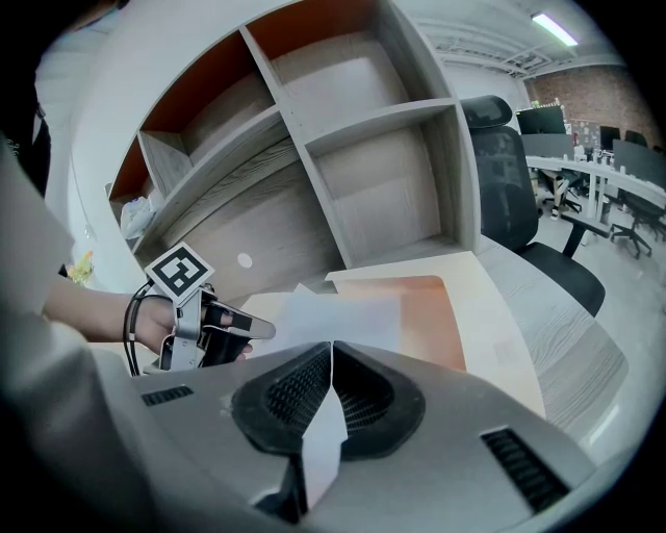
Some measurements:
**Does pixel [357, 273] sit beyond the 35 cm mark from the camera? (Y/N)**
N

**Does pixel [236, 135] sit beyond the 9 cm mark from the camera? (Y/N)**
Y

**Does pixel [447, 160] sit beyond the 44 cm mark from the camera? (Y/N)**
N

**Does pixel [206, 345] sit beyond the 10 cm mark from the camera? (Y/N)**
Y

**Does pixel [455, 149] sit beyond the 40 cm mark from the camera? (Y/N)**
N

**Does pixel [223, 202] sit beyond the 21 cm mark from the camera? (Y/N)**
Y

